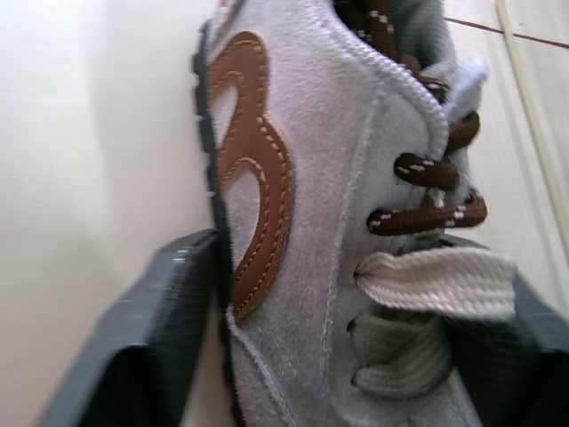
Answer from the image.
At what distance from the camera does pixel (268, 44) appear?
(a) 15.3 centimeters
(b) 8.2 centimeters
b

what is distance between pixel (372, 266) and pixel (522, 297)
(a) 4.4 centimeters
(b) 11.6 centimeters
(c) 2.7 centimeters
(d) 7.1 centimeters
c

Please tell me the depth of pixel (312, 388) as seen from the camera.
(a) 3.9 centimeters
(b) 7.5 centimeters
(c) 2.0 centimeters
b

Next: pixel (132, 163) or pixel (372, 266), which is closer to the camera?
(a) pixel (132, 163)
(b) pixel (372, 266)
b

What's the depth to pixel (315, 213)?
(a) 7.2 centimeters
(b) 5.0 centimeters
a

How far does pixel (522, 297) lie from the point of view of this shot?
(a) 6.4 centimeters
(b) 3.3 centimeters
a

